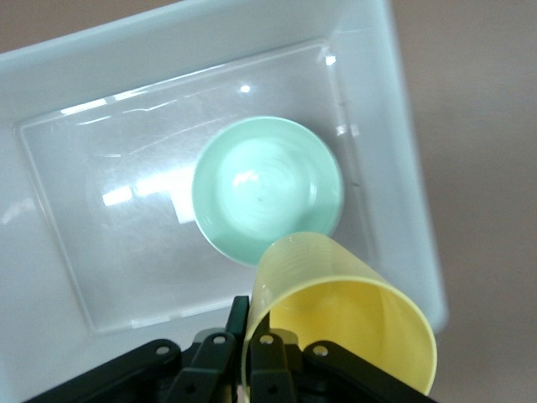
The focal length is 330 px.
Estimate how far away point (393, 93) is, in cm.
20.2
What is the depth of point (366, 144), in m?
0.279
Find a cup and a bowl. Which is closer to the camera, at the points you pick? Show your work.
Cup: at (336, 322), depth ≈ 19.8 cm
Bowl: at (267, 189), depth ≈ 30.9 cm
Depths: 19.8 < 30.9
Closer to the camera: cup
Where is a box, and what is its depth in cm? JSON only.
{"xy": [403, 168], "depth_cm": 21.2}
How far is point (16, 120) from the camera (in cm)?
29.6
